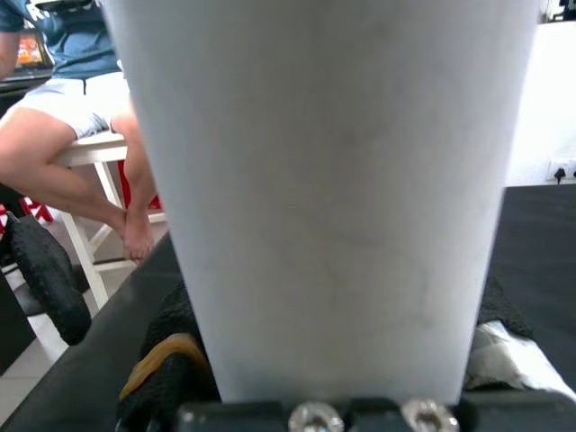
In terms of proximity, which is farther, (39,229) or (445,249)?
(39,229)

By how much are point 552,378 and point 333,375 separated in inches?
1.46

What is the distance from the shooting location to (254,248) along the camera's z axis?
5.3 centimetres

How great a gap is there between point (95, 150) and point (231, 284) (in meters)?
1.016

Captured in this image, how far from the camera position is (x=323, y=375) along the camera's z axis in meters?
0.061

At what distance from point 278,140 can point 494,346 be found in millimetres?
54

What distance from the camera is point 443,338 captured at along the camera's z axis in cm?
6.0

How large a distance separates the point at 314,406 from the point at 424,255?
0.030 metres

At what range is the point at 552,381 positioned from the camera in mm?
61

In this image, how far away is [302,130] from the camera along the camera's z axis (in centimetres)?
4.4

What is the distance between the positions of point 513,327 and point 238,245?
5.1 cm

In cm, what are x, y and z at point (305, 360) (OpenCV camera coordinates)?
(0.3, 2.5, 6.0)

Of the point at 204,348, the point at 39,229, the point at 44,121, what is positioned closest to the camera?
the point at 204,348

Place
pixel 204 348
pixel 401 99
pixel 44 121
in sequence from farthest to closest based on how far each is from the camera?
1. pixel 44 121
2. pixel 204 348
3. pixel 401 99

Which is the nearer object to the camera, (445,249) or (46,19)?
(445,249)

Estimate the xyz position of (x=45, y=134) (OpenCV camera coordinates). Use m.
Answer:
(-0.582, -0.187, 0.854)

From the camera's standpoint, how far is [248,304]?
0.057 m

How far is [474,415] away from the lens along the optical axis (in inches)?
2.08

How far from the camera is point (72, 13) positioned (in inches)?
37.99

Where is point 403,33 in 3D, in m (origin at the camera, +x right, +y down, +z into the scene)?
(0.013, -0.020, 0.040)

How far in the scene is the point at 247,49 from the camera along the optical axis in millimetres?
42

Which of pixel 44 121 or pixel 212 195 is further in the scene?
pixel 44 121
